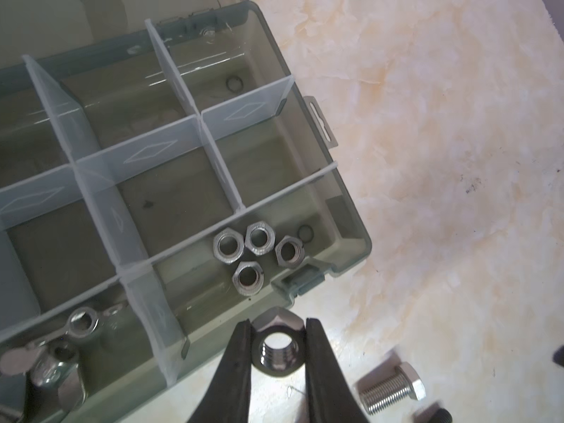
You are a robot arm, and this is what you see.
Which would the camera see as farther away: the spot at (69,312) or the spot at (392,364)?
=> spot at (392,364)
Please report the distance between the lens and the spot at (150,75). Use m. Digits only.
=> 0.18
Looking at this photo, is the spot at (51,269) or the spot at (138,143) farther from where the picture was taken?
=> spot at (51,269)
Tell me if the smoky-grey organiser case at (349,204) is nearer to the camera than 0.1 m.
=> no
